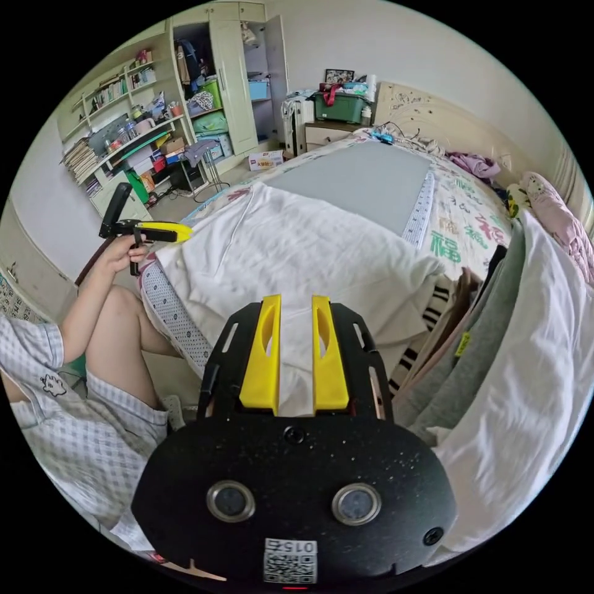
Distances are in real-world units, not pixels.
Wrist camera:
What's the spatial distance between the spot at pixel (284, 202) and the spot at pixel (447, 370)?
Looks like 60.9 cm.
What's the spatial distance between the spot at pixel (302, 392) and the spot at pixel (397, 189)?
Looks like 90.6 cm.
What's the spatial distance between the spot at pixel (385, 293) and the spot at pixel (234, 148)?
Looks like 345.6 cm.
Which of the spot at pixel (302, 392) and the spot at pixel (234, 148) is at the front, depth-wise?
It's the spot at pixel (302, 392).
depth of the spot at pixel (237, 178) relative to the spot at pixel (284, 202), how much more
About 167.2 cm further away.
